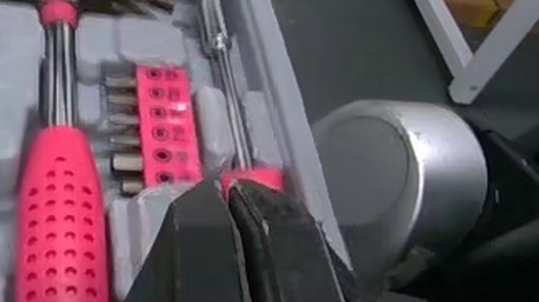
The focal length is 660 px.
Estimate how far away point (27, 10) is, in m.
0.200
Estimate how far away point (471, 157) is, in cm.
31.5
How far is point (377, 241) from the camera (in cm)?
32.2
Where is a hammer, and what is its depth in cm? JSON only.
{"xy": [62, 266], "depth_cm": 14.8}
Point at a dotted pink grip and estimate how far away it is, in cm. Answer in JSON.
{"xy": [162, 87], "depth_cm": 19.1}
